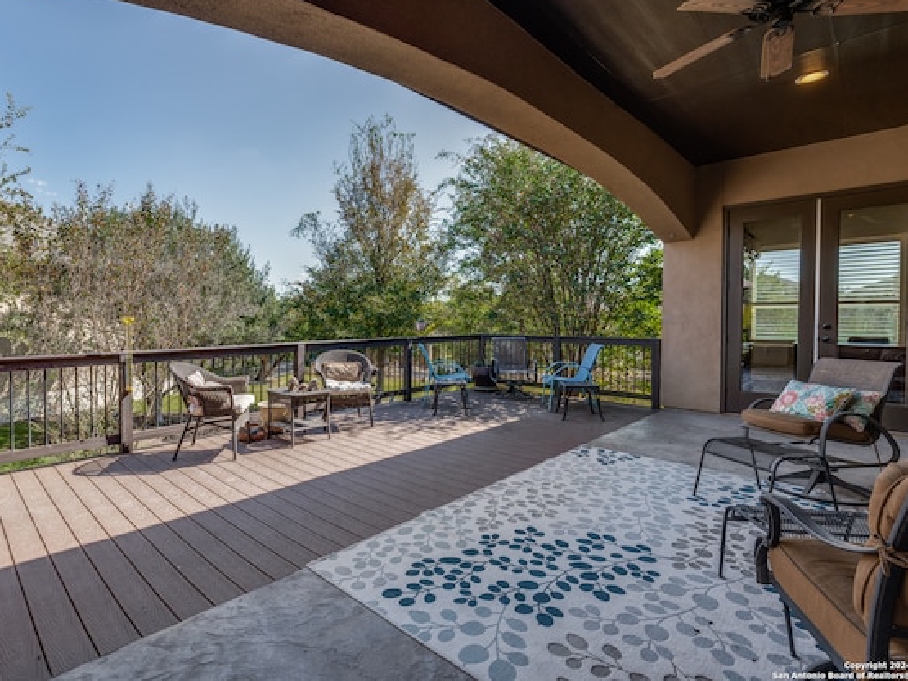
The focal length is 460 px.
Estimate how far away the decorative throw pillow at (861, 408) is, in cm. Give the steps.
Edges: (877, 390), (854, 429)
True span ≈ 32.2 cm
Span in pixels = sqrt((877 - 854)^2 + (429 - 390)^2) = 45 px
Distance = focal length * true span / span in pixels = 460 * 32.2 / 45 = 329.2 cm
